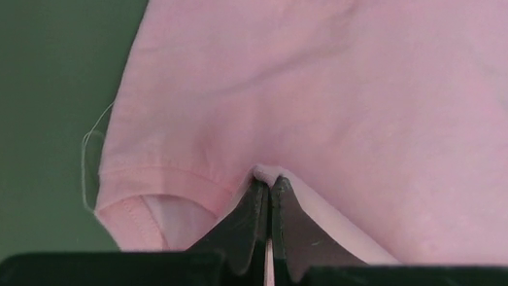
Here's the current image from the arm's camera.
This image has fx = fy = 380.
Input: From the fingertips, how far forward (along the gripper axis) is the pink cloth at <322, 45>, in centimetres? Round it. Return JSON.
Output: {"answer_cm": 12}
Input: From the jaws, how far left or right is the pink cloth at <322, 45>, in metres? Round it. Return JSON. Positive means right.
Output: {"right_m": 0.03}
